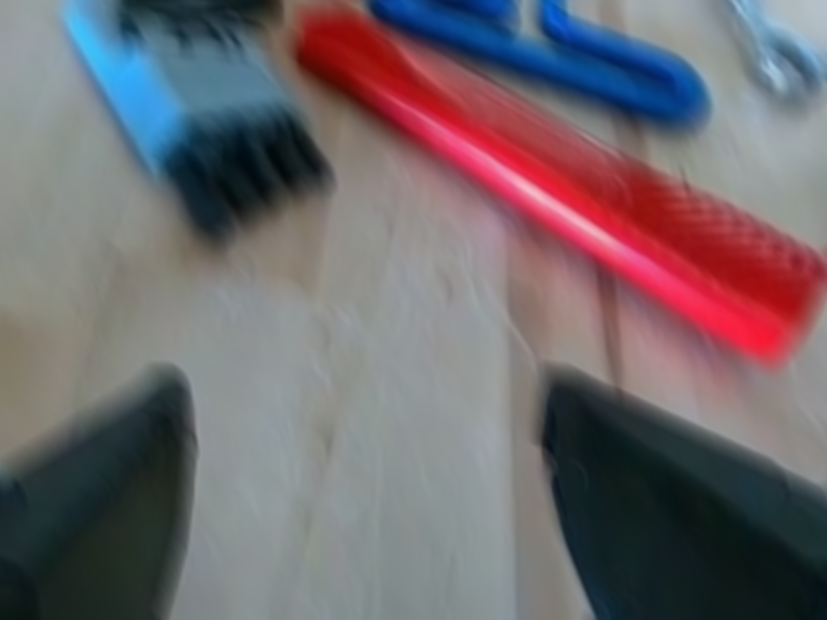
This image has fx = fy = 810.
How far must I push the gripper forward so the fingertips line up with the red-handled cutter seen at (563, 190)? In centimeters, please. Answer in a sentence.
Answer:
In the pointing direction, the distance still to close between the jaws and the red-handled cutter seen at (563, 190) is 9 centimetres.
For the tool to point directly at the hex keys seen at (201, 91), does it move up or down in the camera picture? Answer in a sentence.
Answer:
To point right at the hex keys seen at (201, 91), the image-frame shift for the gripper is up.
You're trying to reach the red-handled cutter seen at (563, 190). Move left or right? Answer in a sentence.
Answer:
With the gripper as reference, the red-handled cutter seen at (563, 190) sits to the right.
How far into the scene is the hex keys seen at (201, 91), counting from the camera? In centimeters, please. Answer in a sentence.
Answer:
The z-distance from the camera to the hex keys seen at (201, 91) is 19 centimetres.
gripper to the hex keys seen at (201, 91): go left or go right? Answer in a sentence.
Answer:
With the gripper as reference, the hex keys seen at (201, 91) sits to the left.
